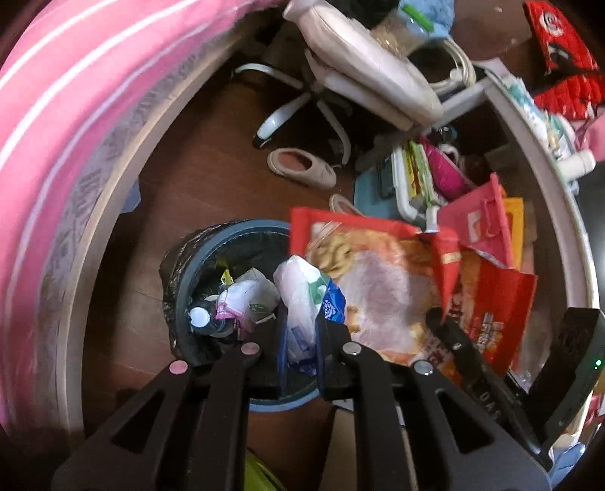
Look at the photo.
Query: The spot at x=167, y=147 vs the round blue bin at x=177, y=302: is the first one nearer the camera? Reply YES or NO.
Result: NO
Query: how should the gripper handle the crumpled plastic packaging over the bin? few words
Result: hold gently, release over the bin
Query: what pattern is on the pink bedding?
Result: It has white stripes running across the pink fabric.
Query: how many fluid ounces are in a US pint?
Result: A US pint is 16 US fluid ounces.
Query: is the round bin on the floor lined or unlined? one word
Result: Lined
